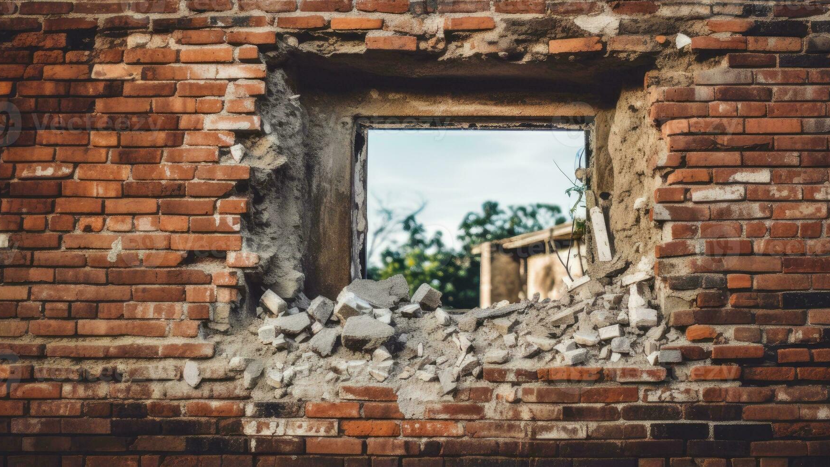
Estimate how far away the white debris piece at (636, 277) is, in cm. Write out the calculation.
Edge pixels: (620, 284), (652, 274)
True span ~ 16.2 cm
Apparent span = sqrt((652 - 620)**2 + (284 - 274)**2) = 34 px
Focal length ~ 530 px
Depth = focal length * true span / apparent span = 530 * 16.2 / 34 = 252.5 cm
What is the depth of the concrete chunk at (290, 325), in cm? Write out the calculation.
Edge pixels: (276, 329), (311, 321)
True span ~ 16.9 cm
Apparent span = sqrt((311 - 276)**2 + (329 - 321)**2) = 36 px
Depth = focal length * true span / apparent span = 530 * 16.9 / 36 = 248.8 cm
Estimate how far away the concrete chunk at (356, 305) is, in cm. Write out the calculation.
Edge pixels: (339, 293), (371, 314)
True span ~ 18.5 cm
Apparent span = sqrt((371 - 339)**2 + (314 - 293)**2) = 38 px
Depth = focal length * true span / apparent span = 530 * 18.5 / 38 = 258.0 cm
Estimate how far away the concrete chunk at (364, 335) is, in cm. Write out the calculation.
Edge pixels: (341, 333), (395, 333)
True span ~ 24.7 cm
Apparent span = 395 - 341 = 54 px
Depth = focal length * true span / apparent span = 530 * 24.7 / 54 = 242.4 cm
